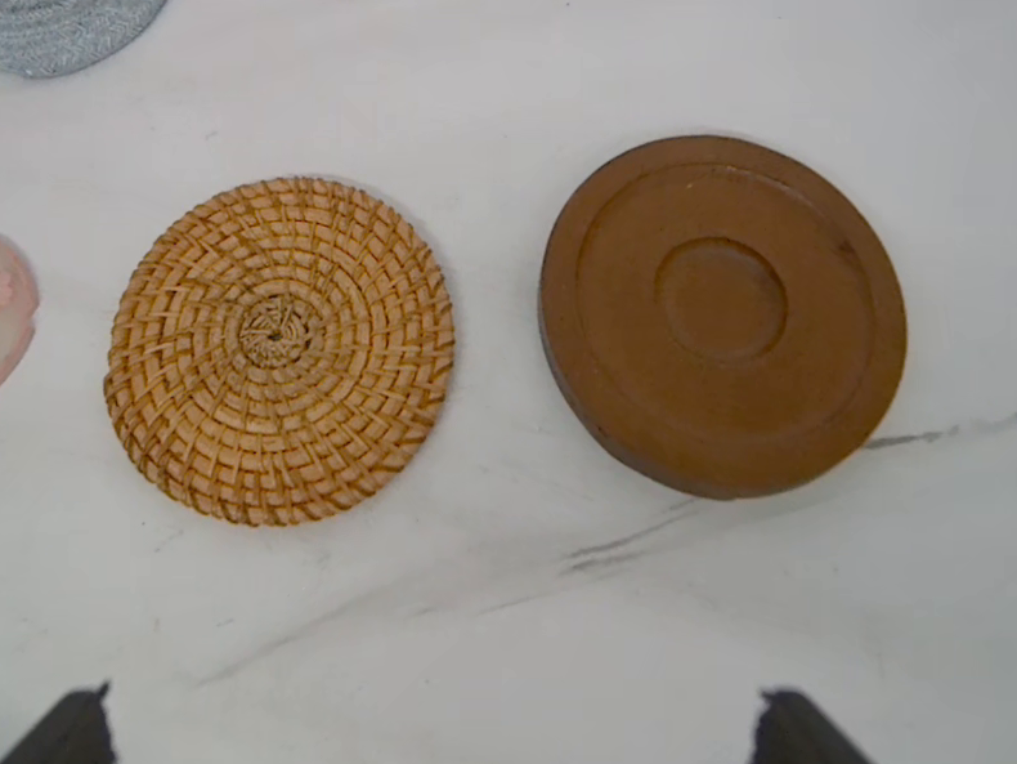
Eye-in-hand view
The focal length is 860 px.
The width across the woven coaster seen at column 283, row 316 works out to 10.8 cm.
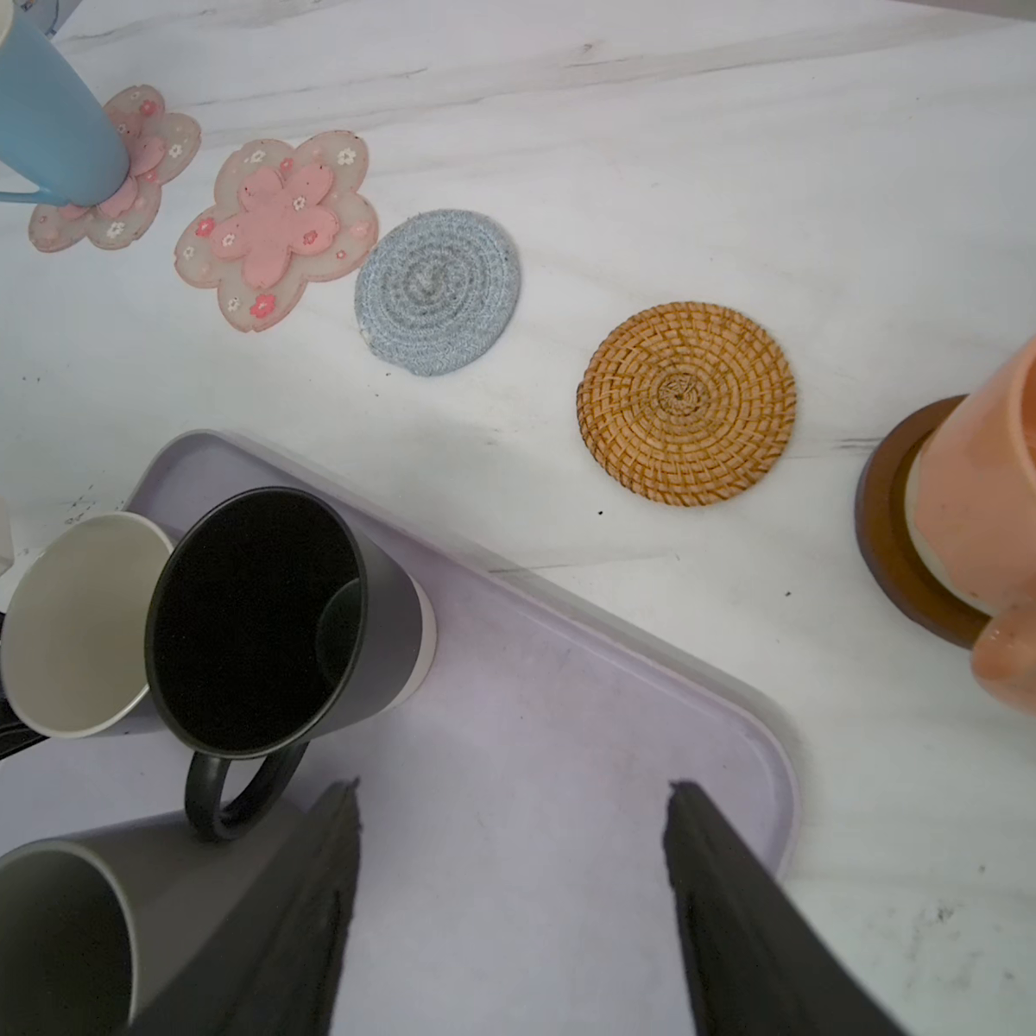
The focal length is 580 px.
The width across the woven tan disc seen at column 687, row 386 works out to 10.6 cm.
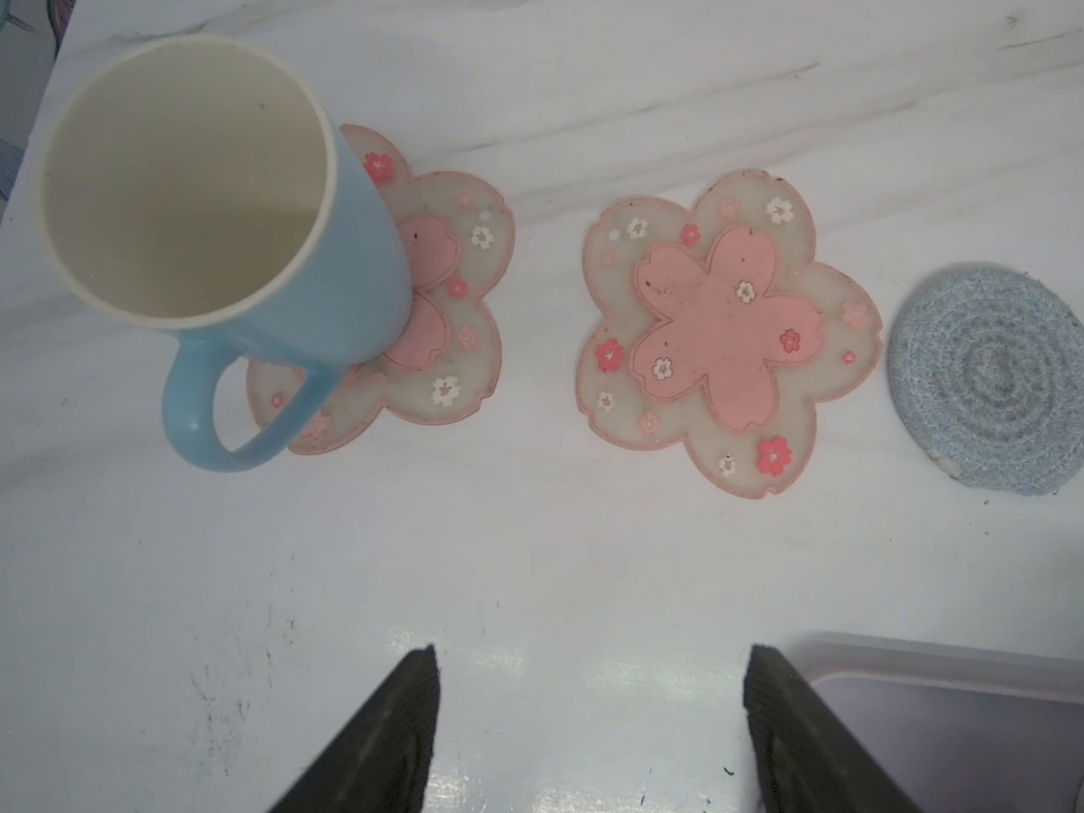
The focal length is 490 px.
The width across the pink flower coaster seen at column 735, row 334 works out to 14.9 cm.
